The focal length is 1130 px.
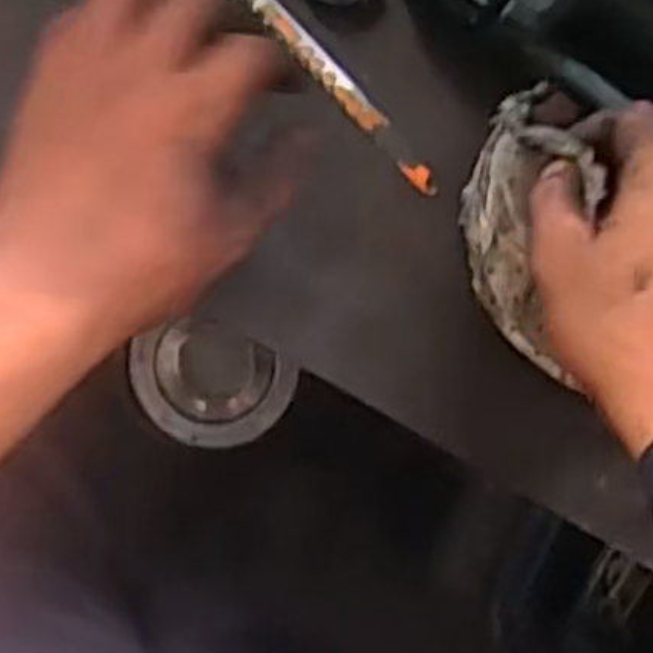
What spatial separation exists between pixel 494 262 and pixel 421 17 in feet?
0.44

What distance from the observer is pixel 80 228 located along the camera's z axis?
1.369 ft

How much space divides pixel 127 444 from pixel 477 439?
0.83 meters

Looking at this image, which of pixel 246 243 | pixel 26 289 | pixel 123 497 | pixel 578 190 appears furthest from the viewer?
pixel 123 497

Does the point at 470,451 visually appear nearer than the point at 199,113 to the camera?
No

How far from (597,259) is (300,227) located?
0.17 metres

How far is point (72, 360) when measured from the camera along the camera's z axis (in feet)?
1.35

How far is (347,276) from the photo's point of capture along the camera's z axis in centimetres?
57.8

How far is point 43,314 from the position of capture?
40.3 centimetres

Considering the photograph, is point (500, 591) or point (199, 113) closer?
point (199, 113)

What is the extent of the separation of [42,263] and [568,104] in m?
0.28

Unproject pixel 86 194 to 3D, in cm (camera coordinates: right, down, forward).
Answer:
(-9.0, -4.9, 41.9)

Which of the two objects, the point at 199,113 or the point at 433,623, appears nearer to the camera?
the point at 199,113

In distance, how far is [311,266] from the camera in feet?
1.88

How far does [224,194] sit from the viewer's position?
45.3 cm

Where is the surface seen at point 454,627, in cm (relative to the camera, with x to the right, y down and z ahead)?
(13.0, 30.5, 116.3)

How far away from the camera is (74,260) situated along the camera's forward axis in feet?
1.36

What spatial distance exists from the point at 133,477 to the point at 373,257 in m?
0.84

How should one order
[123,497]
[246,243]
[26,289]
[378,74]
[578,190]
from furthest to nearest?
[123,497], [378,74], [578,190], [246,243], [26,289]

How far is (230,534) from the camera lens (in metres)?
1.39

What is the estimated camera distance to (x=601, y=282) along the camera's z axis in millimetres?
454

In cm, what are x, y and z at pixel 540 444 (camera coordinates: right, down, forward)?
(11.0, 6.0, 58.3)
